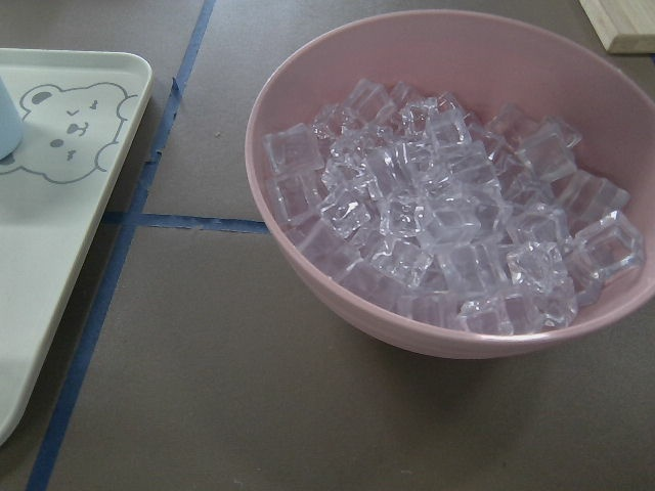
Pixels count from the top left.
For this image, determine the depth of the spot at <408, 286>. 8.4 inches.
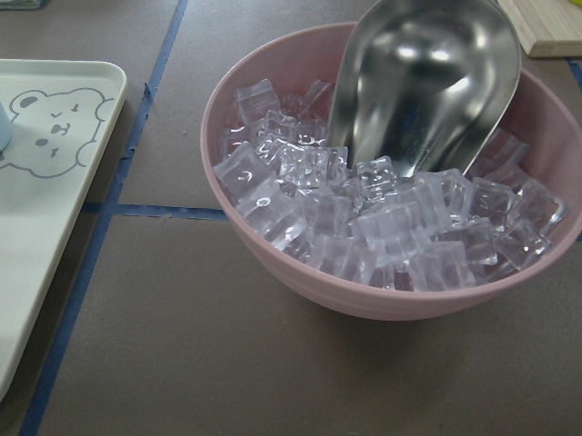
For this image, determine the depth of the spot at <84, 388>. 9.5 inches.
